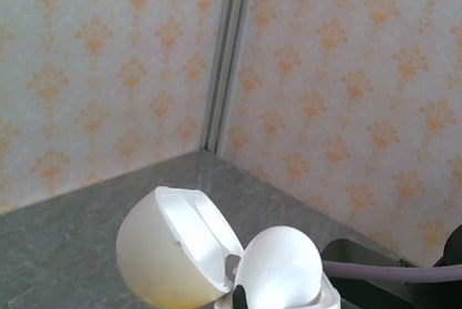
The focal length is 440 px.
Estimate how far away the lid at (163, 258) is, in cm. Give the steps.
True span: about 2.5 cm
Edges: (127, 283), (224, 218)
Span in the image = sqrt((224 - 127)^2 + (283 - 218)^2) = 117 px
Distance from the camera = focal length * true span / span in the image = 440 * 2.5 / 117 = 9.4 cm
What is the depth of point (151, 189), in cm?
71.7
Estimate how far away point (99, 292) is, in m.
0.501
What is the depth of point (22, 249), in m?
0.534
